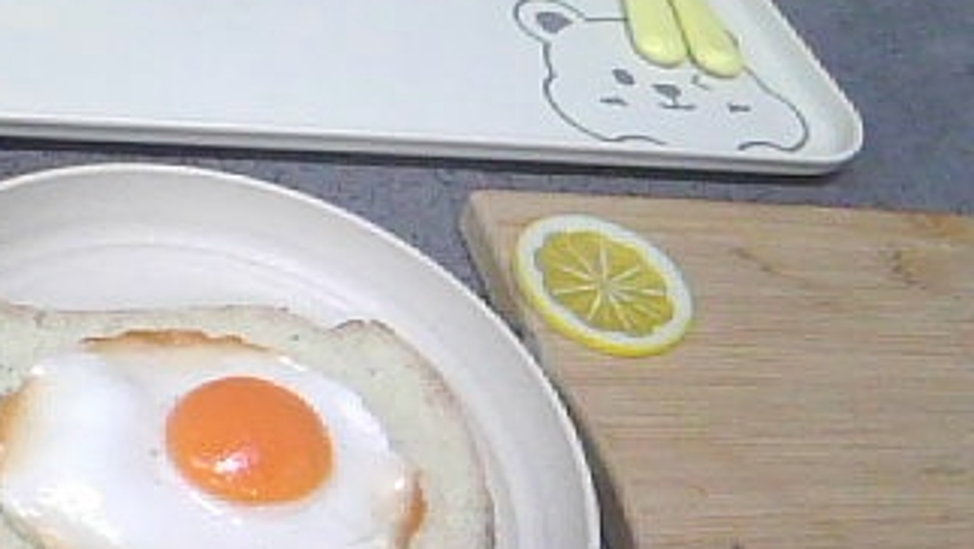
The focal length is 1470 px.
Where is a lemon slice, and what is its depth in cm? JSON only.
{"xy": [589, 272], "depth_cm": 45.7}
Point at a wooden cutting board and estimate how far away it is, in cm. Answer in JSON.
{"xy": [924, 414], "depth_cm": 45.7}
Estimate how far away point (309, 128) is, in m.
0.481
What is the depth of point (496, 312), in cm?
45.2
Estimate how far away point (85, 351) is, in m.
0.367
